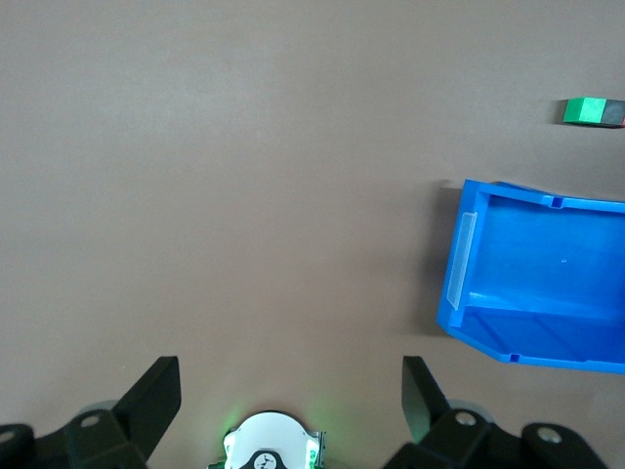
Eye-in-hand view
Q1. whats closer to the camera the green cube at (586, 109) or the surface at (315, 412)
A1. The green cube at (586, 109).

Q2. whats closer to the camera the surface at (125, 228) or the bin at (470, 244)
A2. The bin at (470, 244).

Q3. The surface at (353, 201) is how far from the camera?
A3. About 0.632 m.

